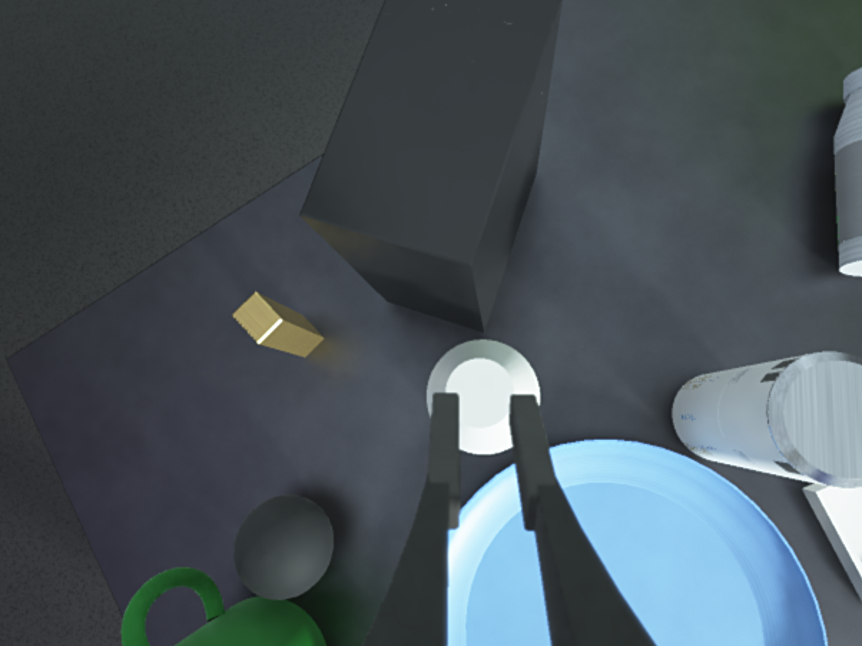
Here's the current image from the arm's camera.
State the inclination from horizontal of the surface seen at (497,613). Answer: roughly 0 deg
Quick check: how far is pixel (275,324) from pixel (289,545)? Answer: roughly 4.8 inches
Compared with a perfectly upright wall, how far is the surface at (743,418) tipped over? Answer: roughly 0 deg
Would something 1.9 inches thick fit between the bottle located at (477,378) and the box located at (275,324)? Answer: yes
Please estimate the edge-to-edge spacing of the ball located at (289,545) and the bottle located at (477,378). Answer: roughly 3.6 inches
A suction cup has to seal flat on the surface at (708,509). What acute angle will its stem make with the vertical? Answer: roughly 21 deg
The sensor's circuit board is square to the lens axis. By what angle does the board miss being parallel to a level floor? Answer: roughly 12 deg
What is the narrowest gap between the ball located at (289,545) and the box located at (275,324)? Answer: roughly 3.4 inches
